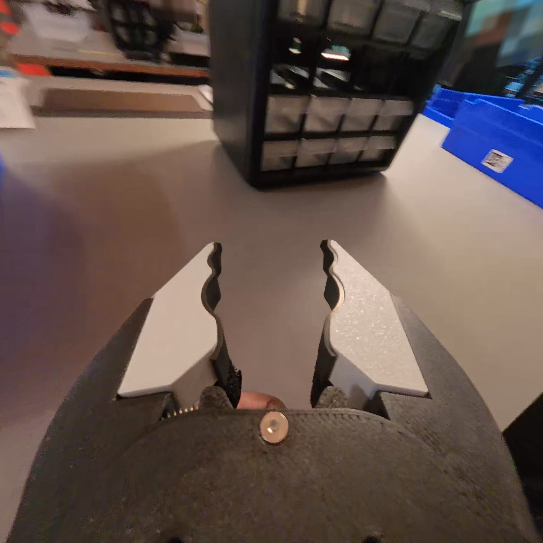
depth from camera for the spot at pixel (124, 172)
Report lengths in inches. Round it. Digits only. 12
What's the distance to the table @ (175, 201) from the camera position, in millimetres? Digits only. 276
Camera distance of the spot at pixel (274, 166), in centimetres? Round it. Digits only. 31
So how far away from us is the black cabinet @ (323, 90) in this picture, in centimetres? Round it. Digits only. 26
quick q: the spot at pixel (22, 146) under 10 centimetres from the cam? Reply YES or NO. NO.
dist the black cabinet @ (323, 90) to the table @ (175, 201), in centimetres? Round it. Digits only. 21
